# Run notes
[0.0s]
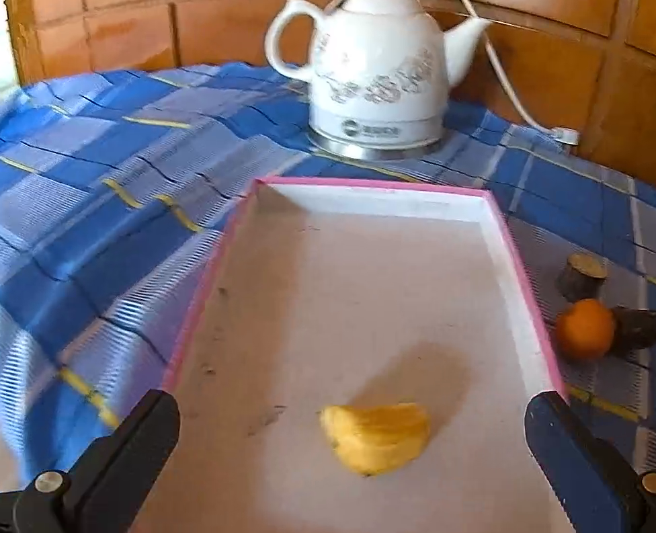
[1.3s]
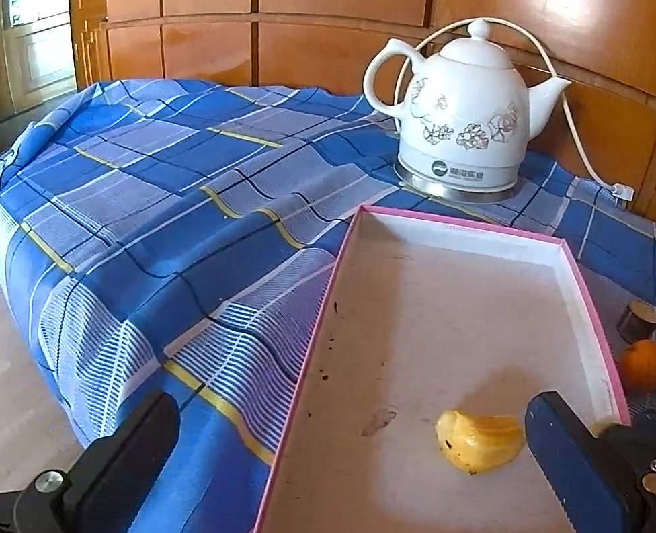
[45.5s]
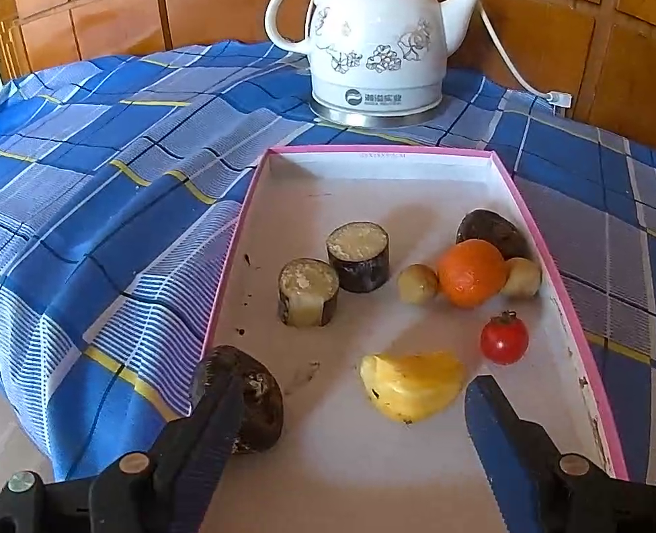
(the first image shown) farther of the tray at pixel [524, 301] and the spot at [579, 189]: the spot at [579, 189]
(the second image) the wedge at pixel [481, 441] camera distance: 18 centimetres
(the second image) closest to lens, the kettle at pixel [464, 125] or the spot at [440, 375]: the spot at [440, 375]
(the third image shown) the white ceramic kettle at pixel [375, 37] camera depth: 35 centimetres
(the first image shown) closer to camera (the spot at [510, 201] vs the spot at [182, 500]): the spot at [182, 500]
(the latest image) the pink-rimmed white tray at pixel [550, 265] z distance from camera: 22 centimetres
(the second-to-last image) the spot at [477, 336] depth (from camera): 27 centimetres
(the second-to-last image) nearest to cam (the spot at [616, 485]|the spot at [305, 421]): the spot at [616, 485]
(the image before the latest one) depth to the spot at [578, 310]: 27 centimetres
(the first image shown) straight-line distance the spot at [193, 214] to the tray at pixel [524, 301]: 26 centimetres
